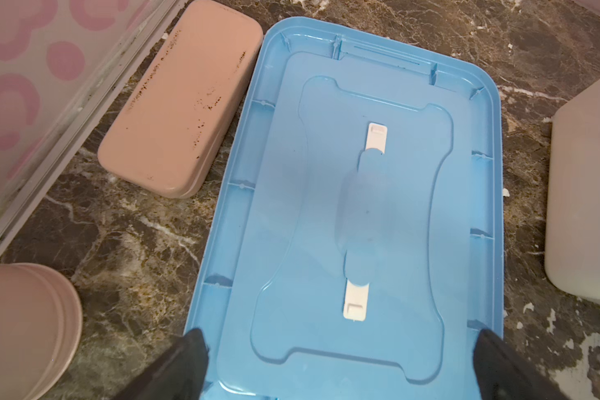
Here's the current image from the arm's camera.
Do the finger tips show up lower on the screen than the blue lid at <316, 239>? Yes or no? Yes.
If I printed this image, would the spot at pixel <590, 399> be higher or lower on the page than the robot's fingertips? Lower.
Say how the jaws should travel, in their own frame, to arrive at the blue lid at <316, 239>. 0.016 metres to the left, 0.055 metres down and 0.131 metres forward.
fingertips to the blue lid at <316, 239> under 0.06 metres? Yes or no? No.
